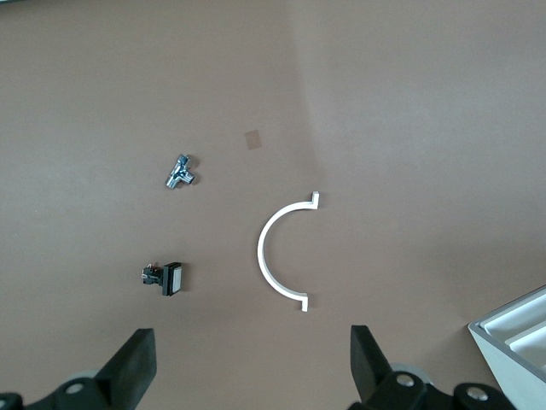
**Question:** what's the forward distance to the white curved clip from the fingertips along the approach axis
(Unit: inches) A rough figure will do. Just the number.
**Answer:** 15

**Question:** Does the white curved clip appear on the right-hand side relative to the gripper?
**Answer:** Yep

